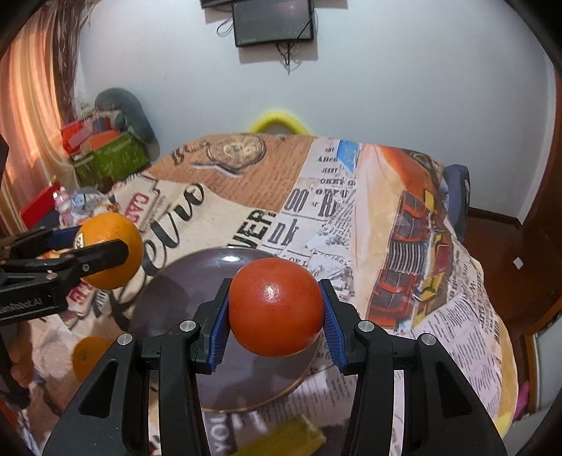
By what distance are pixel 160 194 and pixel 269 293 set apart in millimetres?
378

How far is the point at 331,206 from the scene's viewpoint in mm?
339

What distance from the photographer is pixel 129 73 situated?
940mm

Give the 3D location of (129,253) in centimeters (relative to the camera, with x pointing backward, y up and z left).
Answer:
(-13.4, -1.5, 10.8)

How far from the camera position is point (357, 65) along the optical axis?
0.788 m

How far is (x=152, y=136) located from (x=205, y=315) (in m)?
1.583

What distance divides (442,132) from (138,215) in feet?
4.659

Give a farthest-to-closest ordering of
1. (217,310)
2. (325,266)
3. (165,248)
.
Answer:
1. (165,248)
2. (325,266)
3. (217,310)

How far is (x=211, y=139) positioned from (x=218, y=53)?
0.866 meters

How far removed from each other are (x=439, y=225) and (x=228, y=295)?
0.349 meters

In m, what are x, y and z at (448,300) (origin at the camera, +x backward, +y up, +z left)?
(-0.185, -0.080, -0.203)

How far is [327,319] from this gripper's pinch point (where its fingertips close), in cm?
4.6

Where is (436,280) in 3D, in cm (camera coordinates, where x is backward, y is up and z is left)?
(-21.0, -5.9, -19.9)

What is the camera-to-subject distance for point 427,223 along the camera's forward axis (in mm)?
276

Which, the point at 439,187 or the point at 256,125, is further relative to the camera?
the point at 256,125

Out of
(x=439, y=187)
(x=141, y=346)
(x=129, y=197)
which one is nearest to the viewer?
(x=141, y=346)

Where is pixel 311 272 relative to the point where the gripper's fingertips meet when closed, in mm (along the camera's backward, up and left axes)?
(-128, -12, -43)

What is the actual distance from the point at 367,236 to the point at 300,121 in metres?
1.001

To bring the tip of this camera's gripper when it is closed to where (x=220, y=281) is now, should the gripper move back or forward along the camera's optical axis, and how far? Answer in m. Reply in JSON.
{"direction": "forward", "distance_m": 0.110}

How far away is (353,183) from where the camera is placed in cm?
35.3

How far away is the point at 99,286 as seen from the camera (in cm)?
12.3

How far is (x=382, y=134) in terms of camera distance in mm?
1000

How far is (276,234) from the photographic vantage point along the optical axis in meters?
0.311

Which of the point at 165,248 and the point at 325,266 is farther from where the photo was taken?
the point at 165,248

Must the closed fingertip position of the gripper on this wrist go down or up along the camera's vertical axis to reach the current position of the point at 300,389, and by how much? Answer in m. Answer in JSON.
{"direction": "down", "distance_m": 0.098}

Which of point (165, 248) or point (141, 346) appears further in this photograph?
point (165, 248)

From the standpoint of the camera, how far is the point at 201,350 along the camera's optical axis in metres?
0.066
